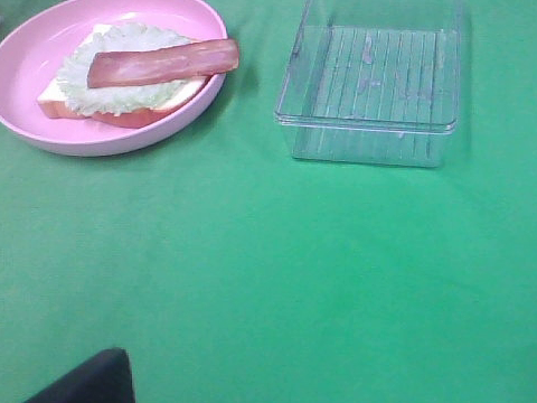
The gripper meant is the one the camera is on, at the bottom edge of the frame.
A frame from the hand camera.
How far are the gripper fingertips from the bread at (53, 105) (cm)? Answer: 42.2cm in a straight line.
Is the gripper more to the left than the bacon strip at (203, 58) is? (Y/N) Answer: N
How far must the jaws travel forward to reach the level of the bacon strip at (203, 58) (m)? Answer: About 0.365m.
